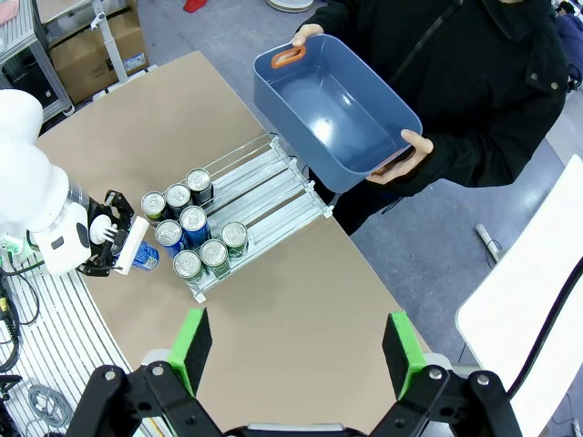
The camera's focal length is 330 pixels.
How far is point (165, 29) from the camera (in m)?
2.04
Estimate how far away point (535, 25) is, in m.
0.37
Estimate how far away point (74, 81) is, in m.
1.59
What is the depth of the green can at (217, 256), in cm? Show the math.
Actual span: about 4.9 cm
Endpoints: (206, 266), (226, 249)
Span in the image = sqrt((226 - 206)^2 + (266 - 249)^2) = 26 px
Depth = focal length * actual span / span in the image = 330 * 4.9 / 26 = 62.2 cm
